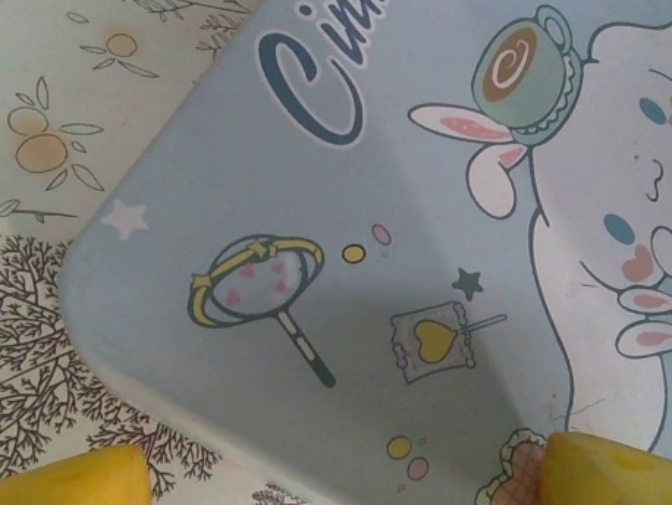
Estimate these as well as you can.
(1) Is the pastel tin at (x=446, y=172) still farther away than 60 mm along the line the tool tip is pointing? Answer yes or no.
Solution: No
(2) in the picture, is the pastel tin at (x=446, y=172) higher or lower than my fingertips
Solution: Higher
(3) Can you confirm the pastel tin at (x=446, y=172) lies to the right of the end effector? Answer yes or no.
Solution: Yes
